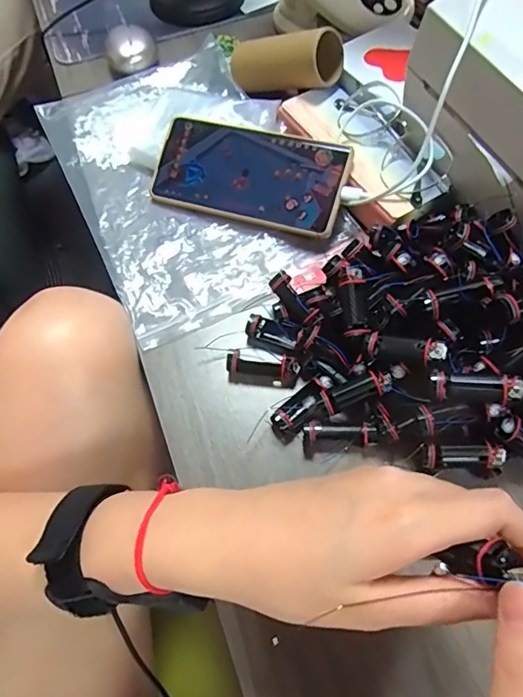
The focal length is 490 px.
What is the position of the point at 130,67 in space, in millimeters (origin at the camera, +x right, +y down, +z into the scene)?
(-132, -284, 496)

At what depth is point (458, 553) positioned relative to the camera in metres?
0.20

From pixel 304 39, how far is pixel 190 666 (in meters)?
0.57

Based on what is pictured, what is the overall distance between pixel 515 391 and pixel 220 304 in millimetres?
212

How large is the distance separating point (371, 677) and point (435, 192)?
32.6 cm

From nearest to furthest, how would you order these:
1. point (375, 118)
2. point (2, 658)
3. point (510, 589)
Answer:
point (510, 589)
point (2, 658)
point (375, 118)

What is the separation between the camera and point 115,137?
46.7 cm

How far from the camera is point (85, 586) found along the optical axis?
0.23 meters

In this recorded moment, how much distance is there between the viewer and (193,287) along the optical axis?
0.39m

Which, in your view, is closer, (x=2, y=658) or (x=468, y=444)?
(x=468, y=444)

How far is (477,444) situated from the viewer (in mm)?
295

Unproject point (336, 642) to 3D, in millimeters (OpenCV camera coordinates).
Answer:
(43, 168, 281)

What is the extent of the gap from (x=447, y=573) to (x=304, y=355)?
17.5 centimetres

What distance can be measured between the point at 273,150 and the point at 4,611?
0.37 meters

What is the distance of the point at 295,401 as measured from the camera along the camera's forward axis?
13.09 inches

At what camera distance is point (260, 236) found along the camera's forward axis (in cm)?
40.4

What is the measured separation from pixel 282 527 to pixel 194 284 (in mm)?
230

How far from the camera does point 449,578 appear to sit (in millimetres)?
192

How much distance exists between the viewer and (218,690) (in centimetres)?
46.2

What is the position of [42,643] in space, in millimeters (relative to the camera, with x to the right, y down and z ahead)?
(-159, 214, 355)

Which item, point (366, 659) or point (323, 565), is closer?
point (323, 565)

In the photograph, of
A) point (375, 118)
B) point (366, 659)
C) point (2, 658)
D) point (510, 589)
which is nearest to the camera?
point (510, 589)
